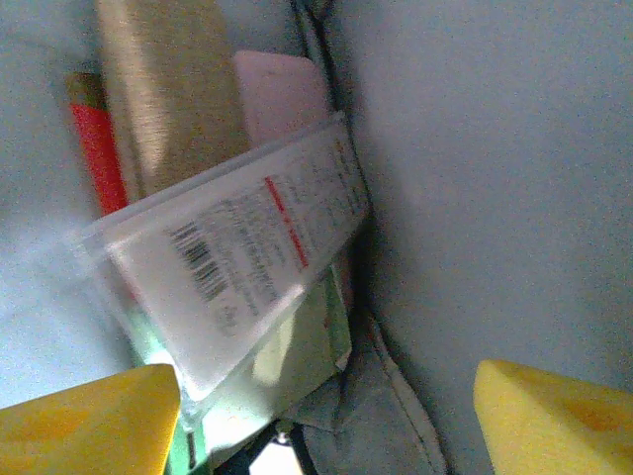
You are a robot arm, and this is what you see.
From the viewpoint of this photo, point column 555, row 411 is 7 centimetres away.
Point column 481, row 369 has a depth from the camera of 9 centimetres.
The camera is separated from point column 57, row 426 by 7 centimetres.
